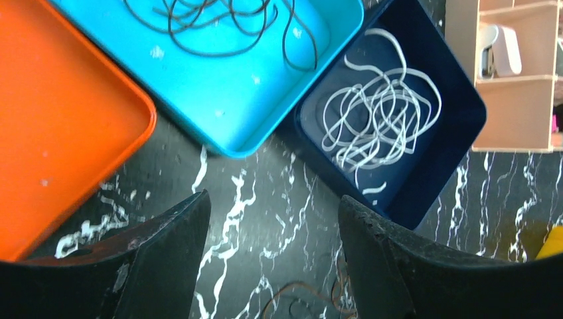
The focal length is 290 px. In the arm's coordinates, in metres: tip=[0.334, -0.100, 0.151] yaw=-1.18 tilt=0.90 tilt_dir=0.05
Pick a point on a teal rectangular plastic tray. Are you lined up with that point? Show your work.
Teal rectangular plastic tray: at (228, 96)
Going straight down, the gripper lands at: (218, 174)
Offset right in the picture ≈ 0.009 m
Offset up in the picture ≈ 0.073 m
Picture right, in the arm's axes = (cos(yaw), sin(yaw)) = (cos(-1.18), sin(-1.18)) = (0.381, -0.925)
Picture up, in the arm's axes = (-sin(yaw), cos(yaw)) = (0.925, 0.381)
Move = offset right × picture right + offset up × picture up = 0.009 × (0.381, -0.925) + 0.073 × (0.925, 0.381) = (0.071, 0.019) m
Goal = tip + move = (0.334, -0.100) + (0.071, 0.019) = (0.405, -0.081) m
Distance to move = √(0.071² + 0.019²) = 0.073 m
Lined up (within 0.02 m)? 0.073 ≥ 0.02, so no
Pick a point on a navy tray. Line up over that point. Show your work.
Navy tray: at (417, 176)
Going straight down, the gripper lands at: (218, 174)
Offset right in the picture ≈ 0.236 m
Offset up in the picture ≈ -0.007 m
Picture right, in the arm's axes = (cos(yaw), sin(yaw)) = (cos(-1.18), sin(-1.18)) = (0.381, -0.925)
Picture up, in the arm's axes = (-sin(yaw), cos(yaw)) = (0.925, 0.381)
Move = offset right × picture right + offset up × picture up = 0.236 × (0.381, -0.925) + (-0.007) × (0.925, 0.381) = (0.083, -0.221) m
Goal = tip + move = (0.334, -0.100) + (0.083, -0.221) = (0.417, -0.321) m
Distance to move = √(0.083² + (-0.221)²) = 0.236 m
Already lined up (within 0.02 m)? 0.236 ≥ 0.02, so no
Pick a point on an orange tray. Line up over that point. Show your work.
Orange tray: at (79, 113)
Going straight down, the gripper lands at: (218, 174)
Offset right in the picture ≈ -0.111 m
Offset up in the picture ≈ 0.052 m
Picture right, in the arm's axes = (cos(yaw), sin(yaw)) = (cos(-1.18), sin(-1.18)) = (0.381, -0.925)
Picture up, in the arm's axes = (-sin(yaw), cos(yaw)) = (0.925, 0.381)
Move = offset right × picture right + offset up × picture up = -0.111 × (0.381, -0.925) + 0.052 × (0.925, 0.381) = (0.006, 0.122) m
Goal = tip + move = (0.334, -0.100) + (0.006, 0.122) = (0.340, 0.022) m
Distance to move = √(0.006² + 0.122²) = 0.122 m
Already lined up (within 0.02 m)? 0.122 ≥ 0.02, so no
